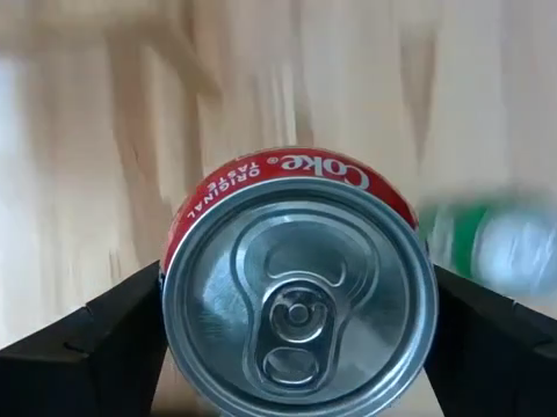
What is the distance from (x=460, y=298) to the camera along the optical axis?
0.263 ft

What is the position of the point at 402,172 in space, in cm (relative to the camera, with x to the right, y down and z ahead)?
(10.6, -3.1, 33.3)

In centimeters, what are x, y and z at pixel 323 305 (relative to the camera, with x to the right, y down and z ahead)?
(0.8, 1.9, 7.2)

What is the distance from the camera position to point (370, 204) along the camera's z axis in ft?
0.23

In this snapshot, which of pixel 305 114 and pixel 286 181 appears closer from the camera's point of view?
pixel 286 181

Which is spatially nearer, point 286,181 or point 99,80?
point 286,181

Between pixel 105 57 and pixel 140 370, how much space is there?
35.5cm

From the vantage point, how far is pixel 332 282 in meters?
0.07

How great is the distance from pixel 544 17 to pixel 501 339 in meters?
0.36

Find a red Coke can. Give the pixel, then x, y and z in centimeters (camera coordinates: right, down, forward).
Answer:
(299,294), at (0.4, 1.6, 7.2)

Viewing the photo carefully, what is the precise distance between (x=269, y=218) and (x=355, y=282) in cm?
2.1

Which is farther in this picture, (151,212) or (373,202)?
(151,212)

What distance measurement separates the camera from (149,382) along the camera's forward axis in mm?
83

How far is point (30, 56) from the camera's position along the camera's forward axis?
0.36 metres

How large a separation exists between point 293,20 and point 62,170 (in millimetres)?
262

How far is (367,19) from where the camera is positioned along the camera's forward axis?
333 millimetres

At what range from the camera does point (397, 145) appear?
13.11 inches

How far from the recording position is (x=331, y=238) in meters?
0.07
